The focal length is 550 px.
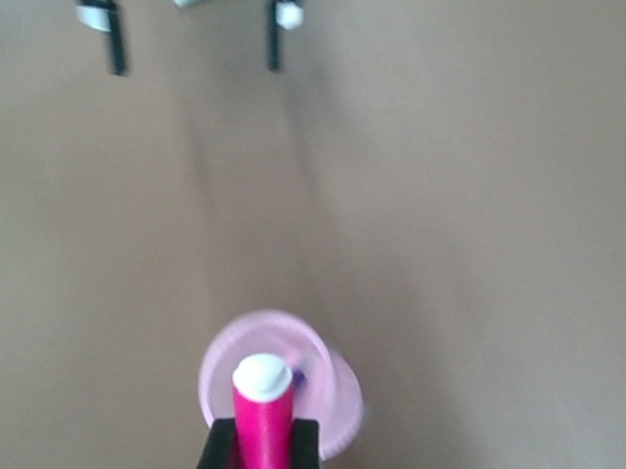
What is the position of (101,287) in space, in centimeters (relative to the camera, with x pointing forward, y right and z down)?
(51.6, -20.0, 5.0)

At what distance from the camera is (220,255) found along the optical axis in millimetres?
491

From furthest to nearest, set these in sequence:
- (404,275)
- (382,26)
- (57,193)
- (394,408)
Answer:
(57,193) → (382,26) → (404,275) → (394,408)

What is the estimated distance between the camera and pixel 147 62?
23.98 inches

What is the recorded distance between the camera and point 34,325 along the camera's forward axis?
0.522 metres

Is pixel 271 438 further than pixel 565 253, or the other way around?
pixel 565 253

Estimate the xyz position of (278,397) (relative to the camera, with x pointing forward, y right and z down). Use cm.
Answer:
(13.6, -0.9, 4.1)

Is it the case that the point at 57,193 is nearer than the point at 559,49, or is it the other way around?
the point at 559,49

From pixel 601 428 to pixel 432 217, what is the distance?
191 millimetres

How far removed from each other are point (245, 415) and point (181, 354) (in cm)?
34.7

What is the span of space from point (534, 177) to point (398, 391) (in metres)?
0.196

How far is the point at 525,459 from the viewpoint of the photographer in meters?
0.365

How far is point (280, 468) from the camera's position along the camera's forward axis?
0.141 m

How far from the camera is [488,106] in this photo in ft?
1.538

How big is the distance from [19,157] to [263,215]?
318mm

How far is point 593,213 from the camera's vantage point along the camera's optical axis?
41.2 cm

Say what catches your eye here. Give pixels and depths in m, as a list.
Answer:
- magenta pen [264,458]: 0.139 m
- holder [332,401]: 0.328 m

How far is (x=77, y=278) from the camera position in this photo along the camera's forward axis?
52.8cm
